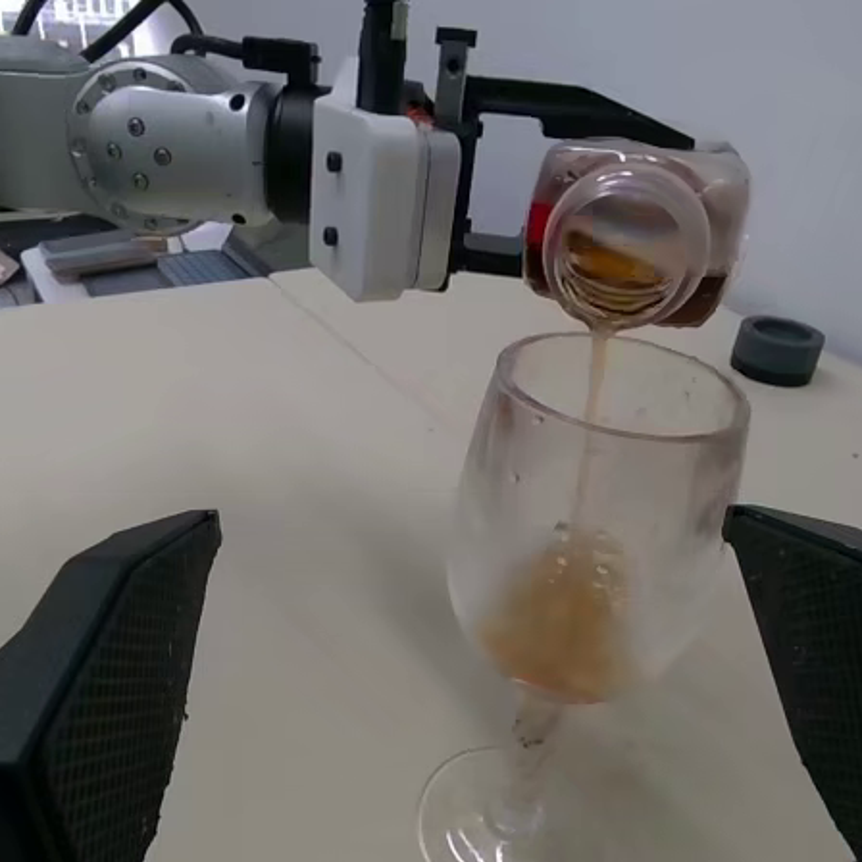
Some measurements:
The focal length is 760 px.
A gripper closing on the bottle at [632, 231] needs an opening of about 5 centimeters.
